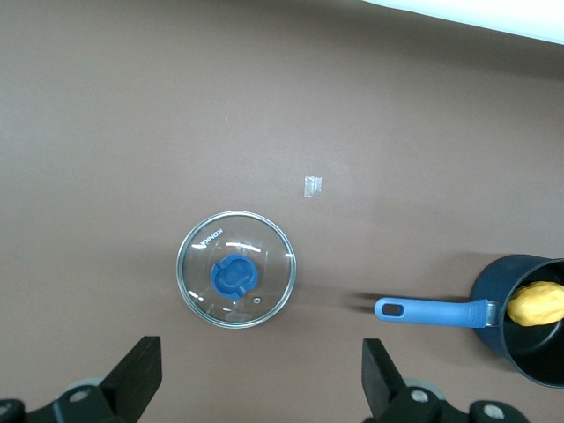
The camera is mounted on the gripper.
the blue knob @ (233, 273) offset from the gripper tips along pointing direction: 28.3cm
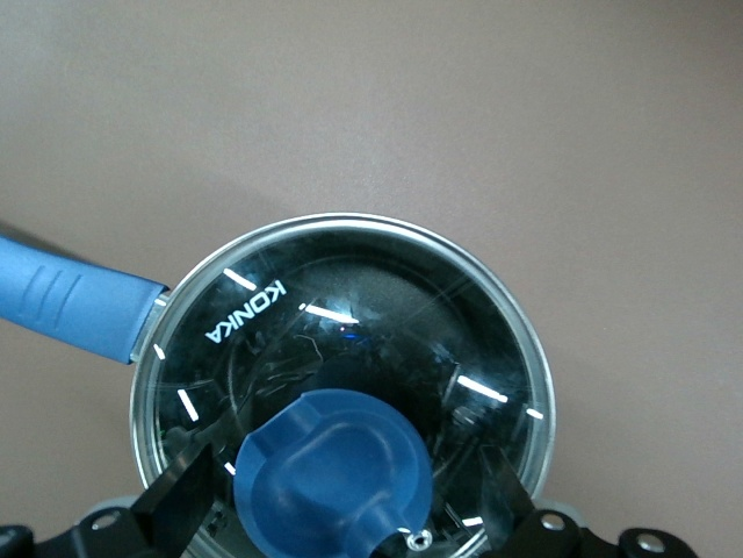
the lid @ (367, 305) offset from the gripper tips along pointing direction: 2.5cm
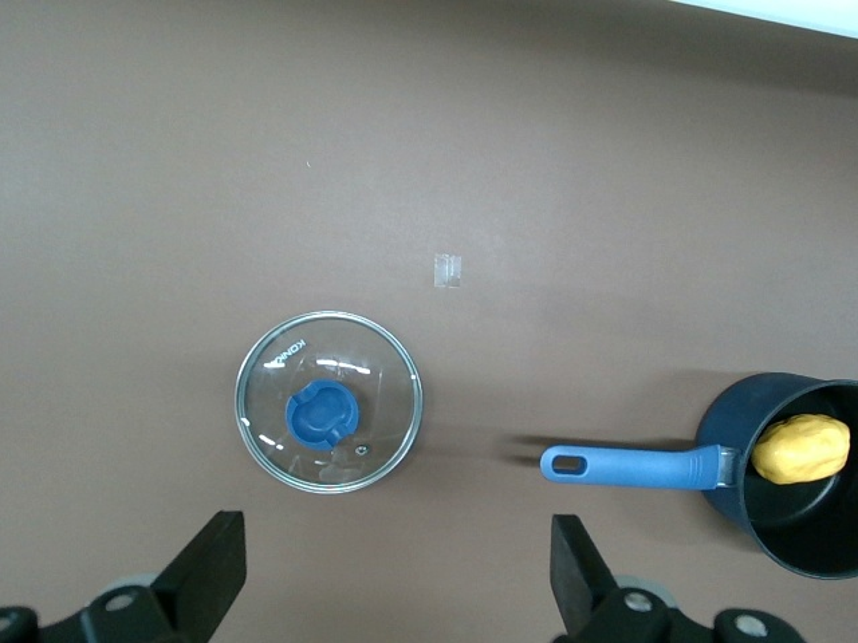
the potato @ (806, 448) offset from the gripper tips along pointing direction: 28.3cm
